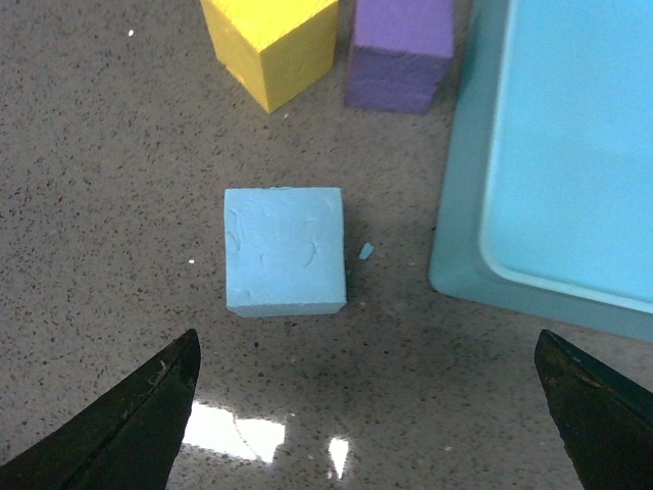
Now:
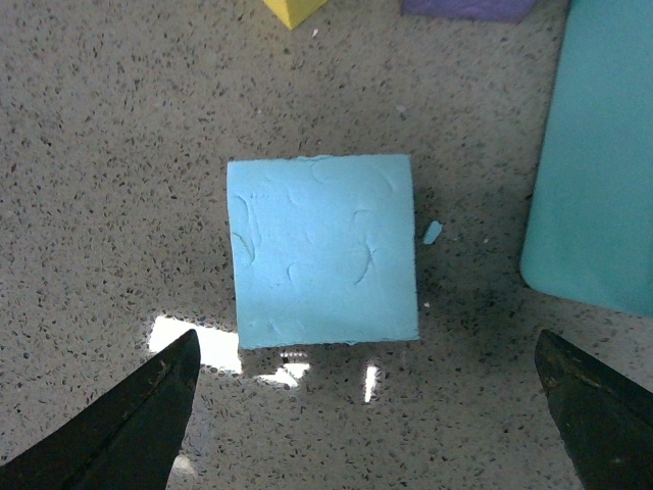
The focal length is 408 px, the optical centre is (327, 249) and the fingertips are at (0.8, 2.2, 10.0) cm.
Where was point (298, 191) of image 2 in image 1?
[269, 208]
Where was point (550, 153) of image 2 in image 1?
[445, 197]
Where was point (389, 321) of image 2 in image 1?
[326, 290]
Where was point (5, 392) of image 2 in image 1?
[32, 369]
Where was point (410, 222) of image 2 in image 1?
[341, 228]
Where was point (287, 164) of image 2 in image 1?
[263, 191]
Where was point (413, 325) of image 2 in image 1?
[342, 293]
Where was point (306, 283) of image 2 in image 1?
[272, 265]
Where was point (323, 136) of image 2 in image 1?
[290, 183]
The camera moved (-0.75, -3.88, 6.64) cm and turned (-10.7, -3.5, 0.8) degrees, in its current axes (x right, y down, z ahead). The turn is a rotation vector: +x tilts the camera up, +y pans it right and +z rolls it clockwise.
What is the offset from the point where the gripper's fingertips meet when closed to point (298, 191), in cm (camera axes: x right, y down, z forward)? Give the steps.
Match in image 1: (269, 208)
Lens distortion: small
With the camera's turn undone = (269, 208) rotated by (10.7, 3.5, -0.8) degrees = (292, 130)
Disparity in y = 130 - 191 = -61 px
Pixels from centre = 130 - 249 = -119 px
Depth = (focal length * move down - pixels from centre * move ahead) / disparity = (408 * (-3.88) - (-119) * 6.64) / (-61) = (-1583.04 - (-790.16)) / (-61) = -792.88 / (-61) = 13.0 cm
Right of the camera = (x - centre x) * depth / focal length = (298 - 327) * 13.0 / 408 = -0.9 cm
Down from the camera = (y - centre y) * depth / focal length = (191 - 249) * 13.0 / 408 = -1.8 cm
From the fingertips = (right, down, depth) - fingertips = (-0.9, -1.8, 13.0) - (0.8, 2.2, 10.0) = (-1.7, -4.0, 3.0) cm
Between the fingers? no
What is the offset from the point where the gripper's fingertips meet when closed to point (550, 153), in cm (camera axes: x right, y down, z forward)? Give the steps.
Match in image 1: (445, 197)
Lens distortion: small
With the camera's turn undone = (445, 197) rotated by (10.7, 3.5, -0.8) degrees = (477, 113)
Disparity in x = 477 - 550 = -73 px
Pixels from centre = 477 - 327 = 150 px
Depth = (focal length * move right - pixels from centre * move ahead) / disparity = (408 * (-0.75) - 150 * 6.64) / (-73) = (-306 - 996) / (-73) = -1302 / (-73) = 17.8 cm
Right of the camera ~ 9.9 cm
Down from the camera ~ -4.3 cm
From the fingertips = (right, down, depth) - fingertips = (9.9, -4.3, 17.8) - (0.8, 2.2, 10.0) = (9.1, -6.5, 7.8) cm
Between the fingers? no
